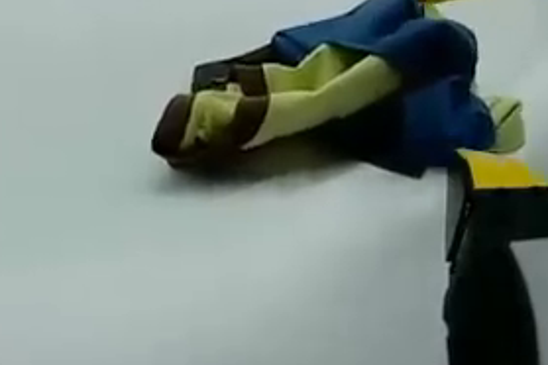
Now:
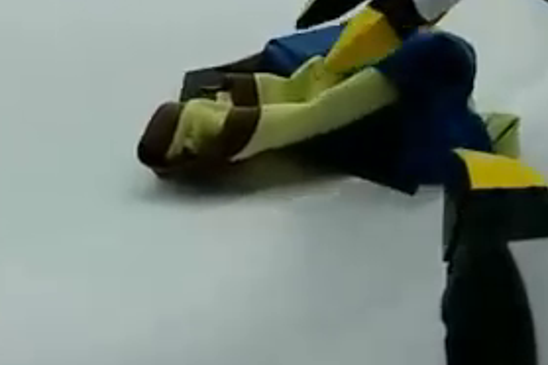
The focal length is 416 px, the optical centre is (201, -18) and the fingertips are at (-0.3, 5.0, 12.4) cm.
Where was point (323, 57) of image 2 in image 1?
[329, 47]
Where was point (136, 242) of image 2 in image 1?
[150, 232]
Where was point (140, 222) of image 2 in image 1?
[154, 213]
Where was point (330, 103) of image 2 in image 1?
[337, 90]
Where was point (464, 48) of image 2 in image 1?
[466, 35]
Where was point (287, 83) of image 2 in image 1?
[295, 72]
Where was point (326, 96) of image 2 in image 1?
[333, 85]
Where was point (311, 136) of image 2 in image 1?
[319, 123]
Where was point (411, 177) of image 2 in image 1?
[418, 160]
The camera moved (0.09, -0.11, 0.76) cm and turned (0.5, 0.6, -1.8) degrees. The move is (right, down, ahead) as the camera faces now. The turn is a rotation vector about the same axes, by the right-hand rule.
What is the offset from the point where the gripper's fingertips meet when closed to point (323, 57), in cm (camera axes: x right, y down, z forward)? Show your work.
Same point in image 1: (329, 47)
Lens distortion: small
With the camera's turn undone = (329, 47) rotated by (-0.5, -0.6, 1.8) degrees = (322, 54)
Disparity in y = 54 - 57 = -3 px, too small to triangulate
Depth by eye ≈ 27.9 cm
Right of the camera ≈ 8.5 cm
Down from the camera ≈ 5.2 cm
Offset = (right, down, depth) - fingertips = (8.5, 5.2, 27.9) - (-0.3, 5.0, 12.4) = (8.8, 0.2, 15.5) cm
Would the fingertips close on that exact spot? no
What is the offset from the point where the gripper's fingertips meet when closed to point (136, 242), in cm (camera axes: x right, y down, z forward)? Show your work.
Same point in image 1: (150, 232)
Lens distortion: too large to triangulate
Depth by eye ≈ 20.2 cm
Right of the camera ≈ -3.7 cm
Down from the camera ≈ 14.8 cm
Offset = (right, down, depth) - fingertips = (-3.7, 14.8, 20.2) - (-0.3, 5.0, 12.4) = (-3.4, 9.8, 7.8) cm
Would the fingertips close on that exact spot? no
